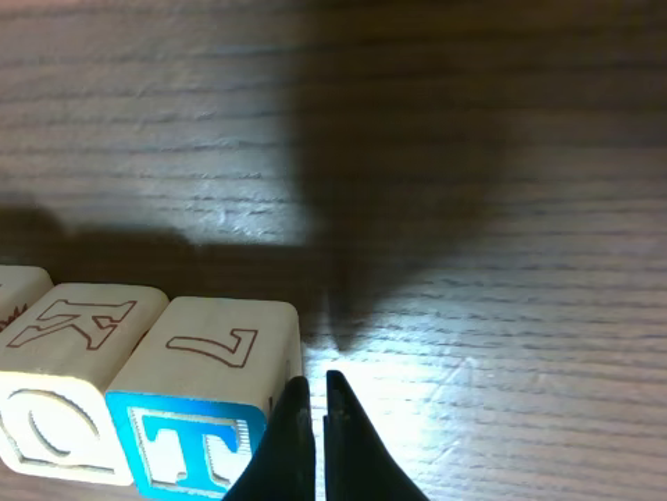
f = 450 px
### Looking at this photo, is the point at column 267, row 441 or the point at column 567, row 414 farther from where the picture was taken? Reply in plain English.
I think the point at column 567, row 414.

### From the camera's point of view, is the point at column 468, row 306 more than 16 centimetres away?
No

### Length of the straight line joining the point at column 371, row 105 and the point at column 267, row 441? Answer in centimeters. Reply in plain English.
Best guess: 5.8 centimetres.

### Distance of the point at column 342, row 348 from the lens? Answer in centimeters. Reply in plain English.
10.4 centimetres, roughly.

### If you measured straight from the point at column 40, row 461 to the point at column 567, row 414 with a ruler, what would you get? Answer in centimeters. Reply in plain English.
About 11.4 centimetres, straight-line.

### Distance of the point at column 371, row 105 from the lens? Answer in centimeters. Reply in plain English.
Looks like 7.9 centimetres.

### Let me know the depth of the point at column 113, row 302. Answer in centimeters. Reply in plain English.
Somewhere near 9.6 centimetres.

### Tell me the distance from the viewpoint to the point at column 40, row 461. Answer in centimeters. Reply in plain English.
Roughly 8.9 centimetres from the viewpoint.

